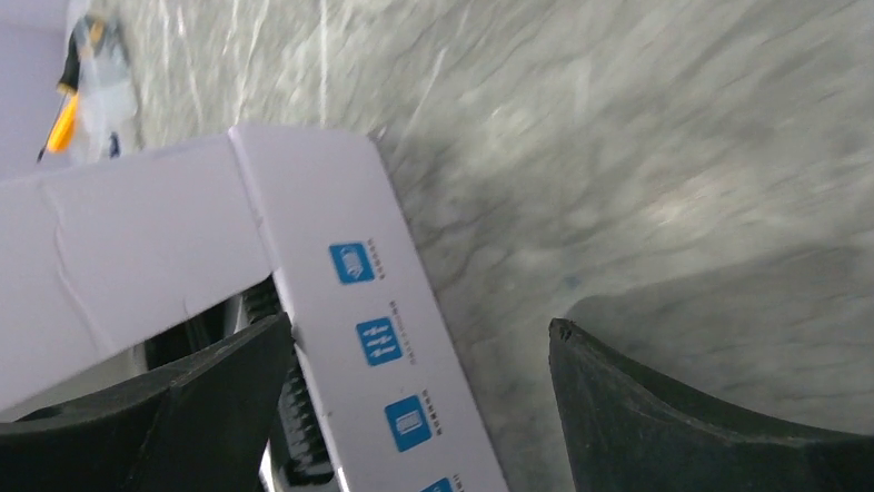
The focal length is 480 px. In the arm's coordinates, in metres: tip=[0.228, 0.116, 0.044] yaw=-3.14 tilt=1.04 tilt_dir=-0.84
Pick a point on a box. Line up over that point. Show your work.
Box: pixel (103, 247)
Spot straight below the gripper: (494, 305)
Offset right in the image: about -0.053 m
Offset up in the image: about 0.025 m
Image right, in the arm's axes = (cos(yaw), sin(yaw)) = (cos(-3.14), sin(-3.14)) = (-1.000, -0.002)
Image up, in the arm's axes = (-sin(yaw), cos(yaw)) = (0.002, -1.000)
Move = offset right * image right + offset up * image up = -0.053 * (-1.000, -0.002) + 0.025 * (0.002, -1.000) = (0.053, -0.025) m
Target = tip + move = (0.228, 0.116) + (0.053, -0.025) = (0.281, 0.091) m
Distance to move = sqrt(0.053^2 + (-0.025)^2) = 0.059 m
Already lined up (within 0.02 m)? 0.059 >= 0.02, so no
